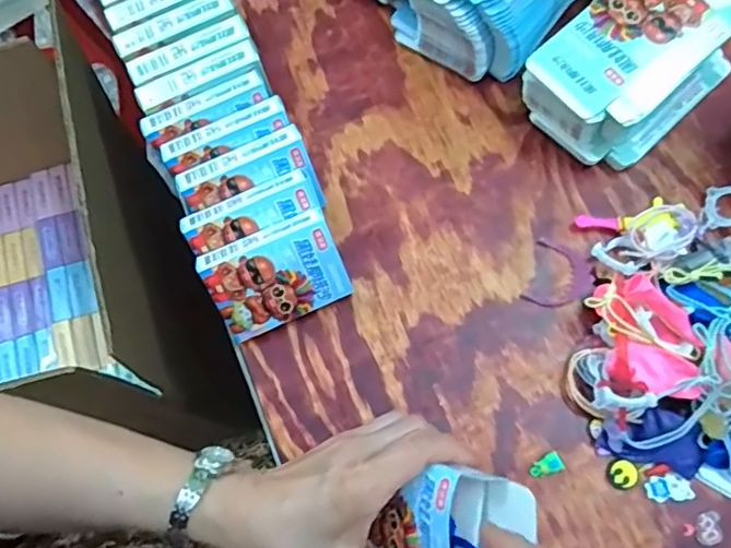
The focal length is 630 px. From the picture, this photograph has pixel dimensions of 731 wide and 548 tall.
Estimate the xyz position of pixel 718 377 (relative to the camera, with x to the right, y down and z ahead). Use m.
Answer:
(0.227, 0.066, 0.406)

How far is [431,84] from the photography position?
52.3 centimetres

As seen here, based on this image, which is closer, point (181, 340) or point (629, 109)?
point (629, 109)

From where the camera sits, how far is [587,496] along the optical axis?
429 millimetres

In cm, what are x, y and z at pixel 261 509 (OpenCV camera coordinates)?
(-5.7, 12.8, 34.0)

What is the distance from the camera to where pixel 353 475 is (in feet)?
1.100

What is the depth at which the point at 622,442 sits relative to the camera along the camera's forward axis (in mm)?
428

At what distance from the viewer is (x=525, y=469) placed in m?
0.431

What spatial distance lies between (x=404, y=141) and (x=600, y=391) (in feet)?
0.784

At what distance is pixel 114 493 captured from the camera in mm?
335

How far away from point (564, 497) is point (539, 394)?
7.0cm

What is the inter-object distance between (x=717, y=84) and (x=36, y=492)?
1.824 ft

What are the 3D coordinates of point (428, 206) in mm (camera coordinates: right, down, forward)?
(49, -53, 491)

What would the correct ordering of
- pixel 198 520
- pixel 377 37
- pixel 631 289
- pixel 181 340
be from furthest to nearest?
pixel 181 340, pixel 377 37, pixel 631 289, pixel 198 520

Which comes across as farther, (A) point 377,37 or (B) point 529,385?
(A) point 377,37

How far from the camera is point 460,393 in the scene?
44.8cm

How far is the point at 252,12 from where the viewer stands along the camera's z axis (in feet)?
1.799

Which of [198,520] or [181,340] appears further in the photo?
[181,340]

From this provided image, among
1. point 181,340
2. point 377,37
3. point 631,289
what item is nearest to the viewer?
point 631,289

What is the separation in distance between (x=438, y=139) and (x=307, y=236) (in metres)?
0.155

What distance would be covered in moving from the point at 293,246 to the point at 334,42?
0.214 m

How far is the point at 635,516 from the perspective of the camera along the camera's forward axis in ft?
1.388

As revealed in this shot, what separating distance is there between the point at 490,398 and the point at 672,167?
23.6 centimetres
